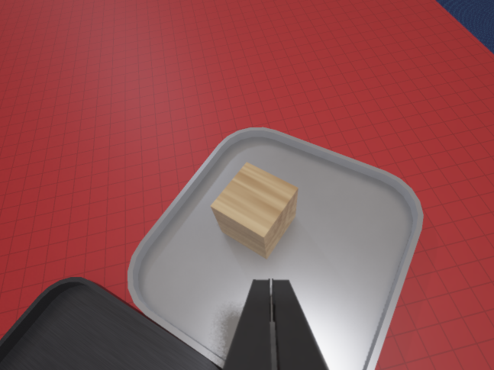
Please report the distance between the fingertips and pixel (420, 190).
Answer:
Approximately 6.3 inches.
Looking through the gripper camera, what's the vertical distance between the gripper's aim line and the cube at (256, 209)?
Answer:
Shift 1.0 inches up to line up.
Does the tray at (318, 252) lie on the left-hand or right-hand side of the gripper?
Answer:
I'd say right.
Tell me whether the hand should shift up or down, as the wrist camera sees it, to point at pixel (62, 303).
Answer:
I'd say down.
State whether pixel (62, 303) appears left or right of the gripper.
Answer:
Left, that's it.
